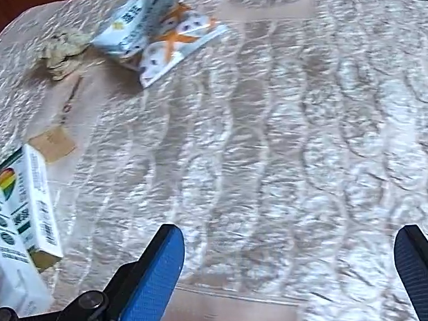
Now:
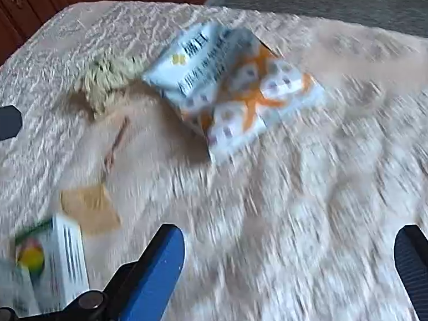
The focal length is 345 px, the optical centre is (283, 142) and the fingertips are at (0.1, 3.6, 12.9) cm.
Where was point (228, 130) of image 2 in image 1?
[154, 60]
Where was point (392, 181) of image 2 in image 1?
[280, 79]
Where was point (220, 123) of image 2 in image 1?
[147, 57]
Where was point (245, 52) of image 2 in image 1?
[167, 11]
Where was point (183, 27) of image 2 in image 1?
[122, 6]
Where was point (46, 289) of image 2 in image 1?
[16, 197]
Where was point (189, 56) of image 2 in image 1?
[126, 22]
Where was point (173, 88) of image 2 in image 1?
[115, 47]
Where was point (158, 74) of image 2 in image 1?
[103, 37]
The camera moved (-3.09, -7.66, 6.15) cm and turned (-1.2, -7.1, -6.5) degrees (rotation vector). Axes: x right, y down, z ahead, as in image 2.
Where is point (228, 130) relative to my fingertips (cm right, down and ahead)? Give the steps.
In image 1: (154, 60)
Lens distortion: too large to triangulate
Estimated depth: about 21.9 cm
Right of the camera = (x - centre x) * depth / focal length = (228 - 283) * 21.9 / 345 = -3.5 cm
Down from the camera = (y - centre y) * depth / focal length = (130 - 142) * 21.9 / 345 = -0.8 cm
Offset = (right, down, depth) - fingertips = (-3.5, -0.8, 21.9) - (0.1, 3.6, 12.9) = (-3.6, -4.4, 9.0) cm
Would the fingertips close on that exact spot? no
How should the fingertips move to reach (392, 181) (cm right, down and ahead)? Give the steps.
In image 1: (280, 79)
Lens distortion: small
Corrected for the turn = (280, 79) rotated by (1.2, 7.1, 6.5) degrees = (331, 73)
Parallax in y = 73 - 181 = -108 px
Pixels from centre = 73 - 142 = -69 px
Depth = (focal length * move down - pixels from centre * move ahead) / parallax = (345 * (-7.66) - (-69) * 6.15) / (-108) = (-2642.7 - (-424.35)) / (-108) = -2218.35 / (-108) = 20.5 cm
Right of the camera: about 6.8 cm
Down from the camera: about 2.4 cm
Offset = (right, down, depth) - fingertips = (6.8, 2.4, 20.5) - (0.1, 3.6, 12.9) = (6.7, -1.2, 7.6) cm
Would the fingertips close on that exact spot? no
